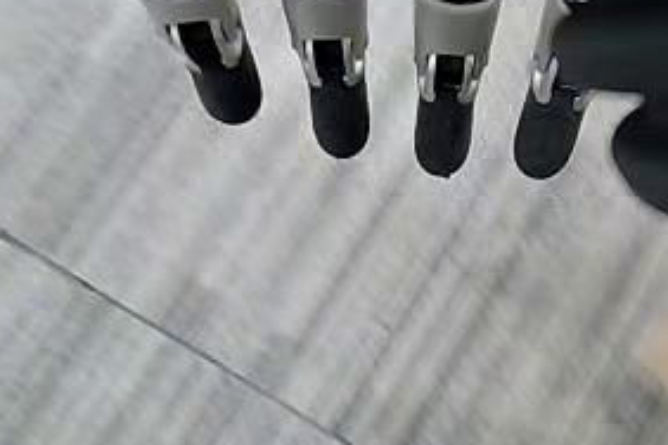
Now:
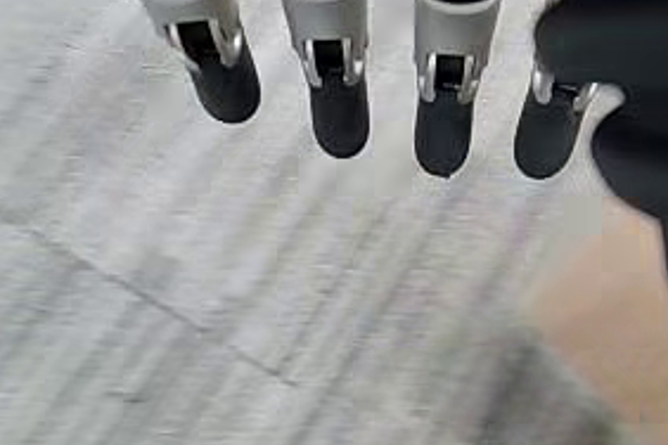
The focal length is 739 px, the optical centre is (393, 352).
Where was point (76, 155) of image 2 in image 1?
[102, 169]
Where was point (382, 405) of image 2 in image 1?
out of view
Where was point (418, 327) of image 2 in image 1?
[509, 372]
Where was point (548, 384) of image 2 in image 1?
out of view
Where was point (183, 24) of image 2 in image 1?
on the gripper
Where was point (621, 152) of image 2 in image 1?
on the gripper
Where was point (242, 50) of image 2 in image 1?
on the gripper
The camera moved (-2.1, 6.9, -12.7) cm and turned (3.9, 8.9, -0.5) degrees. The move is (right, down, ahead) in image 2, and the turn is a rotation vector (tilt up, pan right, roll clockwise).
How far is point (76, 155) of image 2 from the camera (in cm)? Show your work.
Match in image 1: (102, 169)
Lens distortion: small
Corrected for the turn = (102, 169) rotated by (-3.9, -8.9, 0.5) degrees = (-33, 206)
Parallax in x = -33 − 76 = -109 px
Pixels from centre = -33 − 393 = -426 px
Depth = (focal length × move right − pixels from centre × move ahead) / parallax = (739 × (-2.1) − (-426) × (-12.7)) / (-109) = (-1551.9 − 5410.2) / (-109) = -6962.1 / (-109) = 63.9 cm
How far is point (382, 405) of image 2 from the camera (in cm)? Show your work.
Match in image 1: out of view, so can't triangulate
Depth by eye ≈ 61.2 cm
